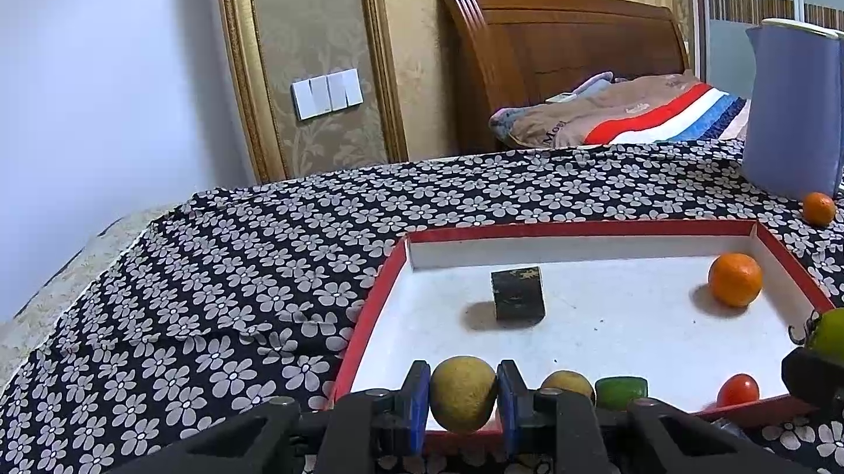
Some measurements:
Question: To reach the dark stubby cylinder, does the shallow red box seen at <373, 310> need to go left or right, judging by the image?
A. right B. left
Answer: A

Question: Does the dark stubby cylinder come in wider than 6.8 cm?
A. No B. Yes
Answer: A

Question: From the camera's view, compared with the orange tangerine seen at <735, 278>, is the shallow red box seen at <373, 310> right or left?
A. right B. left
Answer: B

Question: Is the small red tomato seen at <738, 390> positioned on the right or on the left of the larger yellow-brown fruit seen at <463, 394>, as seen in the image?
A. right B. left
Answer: A

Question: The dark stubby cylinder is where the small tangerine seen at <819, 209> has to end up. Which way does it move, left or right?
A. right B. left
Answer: B

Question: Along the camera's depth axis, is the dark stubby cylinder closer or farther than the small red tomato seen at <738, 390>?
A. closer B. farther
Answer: B

